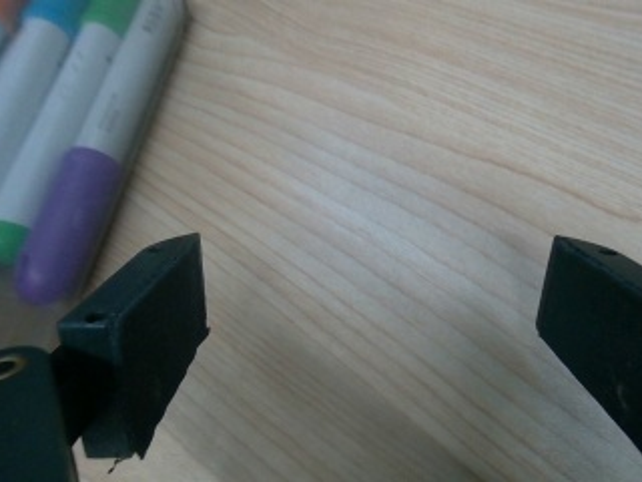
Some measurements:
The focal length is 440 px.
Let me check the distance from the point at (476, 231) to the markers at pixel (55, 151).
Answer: Approx. 13.2 cm
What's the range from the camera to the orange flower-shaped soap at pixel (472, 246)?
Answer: Not found
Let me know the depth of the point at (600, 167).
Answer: Approx. 12.9 cm
